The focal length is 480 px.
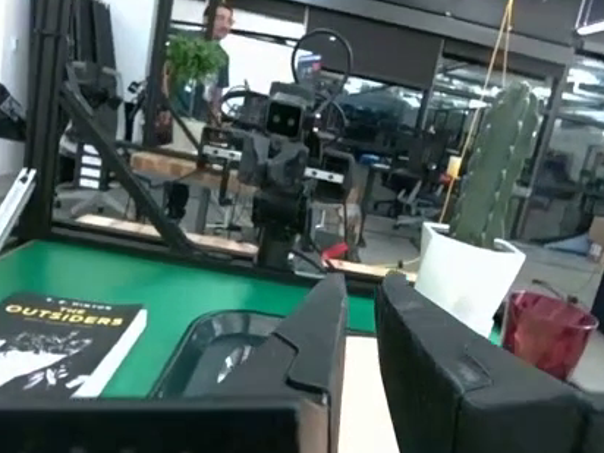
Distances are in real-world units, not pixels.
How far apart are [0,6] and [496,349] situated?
415.2 cm

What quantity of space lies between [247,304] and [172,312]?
10.3cm

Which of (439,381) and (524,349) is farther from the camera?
(524,349)

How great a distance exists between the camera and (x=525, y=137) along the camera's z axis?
0.598 meters

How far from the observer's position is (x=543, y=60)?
174.75 inches

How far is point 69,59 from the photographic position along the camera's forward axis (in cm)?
71.3

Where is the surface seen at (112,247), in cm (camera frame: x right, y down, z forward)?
(-30.2, 3.3, 77.6)

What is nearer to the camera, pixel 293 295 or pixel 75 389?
pixel 75 389

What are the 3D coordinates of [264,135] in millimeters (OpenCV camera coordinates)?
(-44, -108, 571)

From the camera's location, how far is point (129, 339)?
1.606 feet

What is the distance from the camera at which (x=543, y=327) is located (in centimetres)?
48.2

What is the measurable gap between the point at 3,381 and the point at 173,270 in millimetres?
347

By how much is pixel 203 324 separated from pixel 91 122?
391mm

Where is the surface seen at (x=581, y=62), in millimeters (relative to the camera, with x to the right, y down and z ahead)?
(2705, -1589, 4442)

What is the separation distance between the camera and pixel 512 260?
61.1 cm

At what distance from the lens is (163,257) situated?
0.772 m

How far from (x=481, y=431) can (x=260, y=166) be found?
51.5 cm

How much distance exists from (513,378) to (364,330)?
57.8cm

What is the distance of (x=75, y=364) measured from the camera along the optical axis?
1.430 ft

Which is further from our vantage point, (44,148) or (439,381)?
(44,148)

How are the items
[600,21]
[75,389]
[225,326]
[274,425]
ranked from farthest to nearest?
[600,21] > [225,326] > [75,389] > [274,425]

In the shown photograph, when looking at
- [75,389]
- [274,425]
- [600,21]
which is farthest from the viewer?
[600,21]

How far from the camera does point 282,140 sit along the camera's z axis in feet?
1.877
